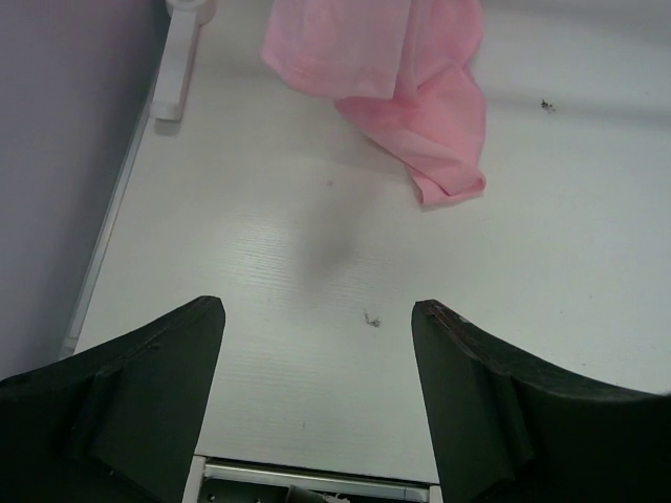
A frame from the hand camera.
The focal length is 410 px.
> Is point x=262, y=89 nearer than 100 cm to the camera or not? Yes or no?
Yes
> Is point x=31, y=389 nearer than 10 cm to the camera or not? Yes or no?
Yes
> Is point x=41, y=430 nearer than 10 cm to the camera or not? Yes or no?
Yes
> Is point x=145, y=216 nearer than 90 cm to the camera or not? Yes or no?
Yes
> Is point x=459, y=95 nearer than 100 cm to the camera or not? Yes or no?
Yes
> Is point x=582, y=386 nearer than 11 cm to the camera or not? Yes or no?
Yes
